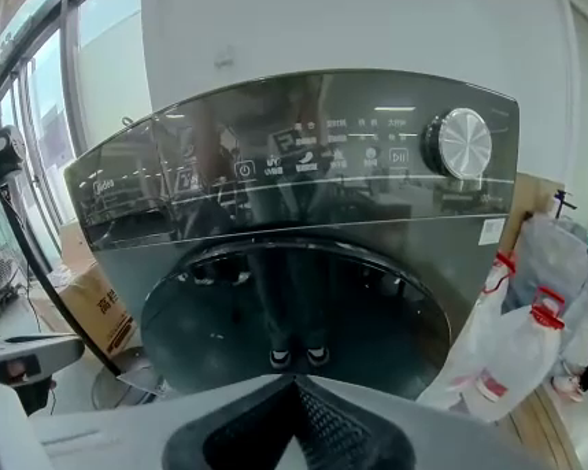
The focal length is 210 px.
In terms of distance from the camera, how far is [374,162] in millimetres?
173

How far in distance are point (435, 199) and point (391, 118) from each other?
0.086 metres

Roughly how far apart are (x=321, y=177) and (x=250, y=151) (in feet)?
0.213

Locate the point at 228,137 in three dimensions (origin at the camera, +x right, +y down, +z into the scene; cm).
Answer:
(-5.6, -8.6, 17.3)

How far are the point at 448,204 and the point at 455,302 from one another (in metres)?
0.151

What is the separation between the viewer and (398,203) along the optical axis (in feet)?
0.605

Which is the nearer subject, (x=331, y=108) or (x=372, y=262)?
(x=331, y=108)

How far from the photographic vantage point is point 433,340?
21.6cm

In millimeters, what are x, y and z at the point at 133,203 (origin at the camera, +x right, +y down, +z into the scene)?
(-181, -42, 206)

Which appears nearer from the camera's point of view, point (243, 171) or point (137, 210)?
point (243, 171)

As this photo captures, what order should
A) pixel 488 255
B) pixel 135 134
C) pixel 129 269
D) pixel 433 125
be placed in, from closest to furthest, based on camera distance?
pixel 433 125 < pixel 135 134 < pixel 488 255 < pixel 129 269

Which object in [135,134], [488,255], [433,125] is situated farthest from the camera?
[488,255]

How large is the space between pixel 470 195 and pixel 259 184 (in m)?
0.211

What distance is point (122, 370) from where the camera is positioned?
0.683 m

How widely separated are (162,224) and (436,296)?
34.5 cm

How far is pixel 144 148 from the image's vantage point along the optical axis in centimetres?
18.2

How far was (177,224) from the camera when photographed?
0.209m

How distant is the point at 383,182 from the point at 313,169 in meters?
0.063

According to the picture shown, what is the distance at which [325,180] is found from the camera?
18.1 centimetres

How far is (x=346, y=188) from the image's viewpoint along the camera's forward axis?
7.18 inches

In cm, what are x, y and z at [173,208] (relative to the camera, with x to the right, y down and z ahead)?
(-12.5, -3.0, 20.3)

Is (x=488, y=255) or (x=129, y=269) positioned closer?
(x=488, y=255)

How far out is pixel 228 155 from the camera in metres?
0.179
